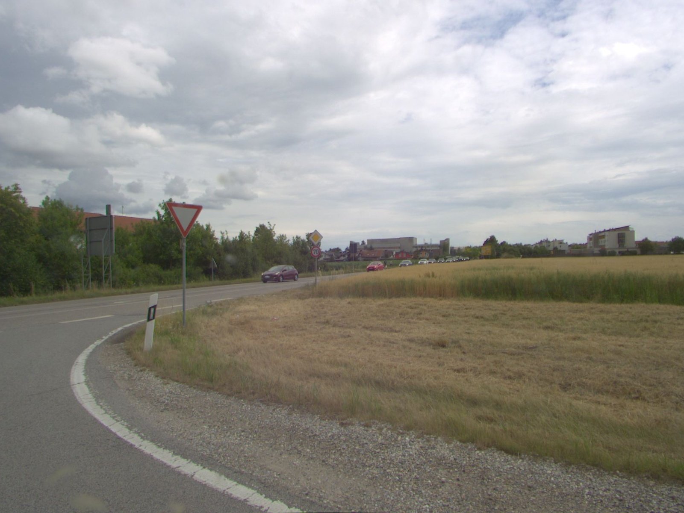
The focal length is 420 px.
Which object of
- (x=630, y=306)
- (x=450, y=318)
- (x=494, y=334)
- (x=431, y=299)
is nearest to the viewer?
(x=494, y=334)

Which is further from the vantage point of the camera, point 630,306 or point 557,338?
point 630,306

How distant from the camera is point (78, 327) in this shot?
32.5ft

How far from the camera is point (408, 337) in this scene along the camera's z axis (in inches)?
349

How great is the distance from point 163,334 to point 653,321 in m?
11.4

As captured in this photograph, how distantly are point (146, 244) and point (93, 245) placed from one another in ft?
48.6

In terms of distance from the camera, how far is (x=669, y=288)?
14.8 m

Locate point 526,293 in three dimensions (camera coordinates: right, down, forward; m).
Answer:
(6.99, 1.36, 16.16)

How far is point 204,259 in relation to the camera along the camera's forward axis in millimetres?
45026

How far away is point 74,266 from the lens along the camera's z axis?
2996 centimetres

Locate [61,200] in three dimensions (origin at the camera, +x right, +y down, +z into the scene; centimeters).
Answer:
(-2465, -470, 3612)

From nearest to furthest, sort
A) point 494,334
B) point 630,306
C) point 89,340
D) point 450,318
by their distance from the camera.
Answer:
1. point 89,340
2. point 494,334
3. point 450,318
4. point 630,306

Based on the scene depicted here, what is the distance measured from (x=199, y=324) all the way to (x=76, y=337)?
2498 mm

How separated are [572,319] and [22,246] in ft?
105

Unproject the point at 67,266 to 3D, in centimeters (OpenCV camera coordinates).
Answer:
(-1965, 65, 2935)

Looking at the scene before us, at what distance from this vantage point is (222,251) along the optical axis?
4686 centimetres

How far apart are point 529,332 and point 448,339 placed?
2496 mm

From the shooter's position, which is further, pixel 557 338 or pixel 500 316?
pixel 500 316

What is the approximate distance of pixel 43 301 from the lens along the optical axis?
21.0m

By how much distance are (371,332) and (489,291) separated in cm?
855

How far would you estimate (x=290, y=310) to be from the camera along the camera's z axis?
13.0m

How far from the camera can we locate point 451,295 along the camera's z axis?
641 inches

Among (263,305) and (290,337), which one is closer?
(290,337)
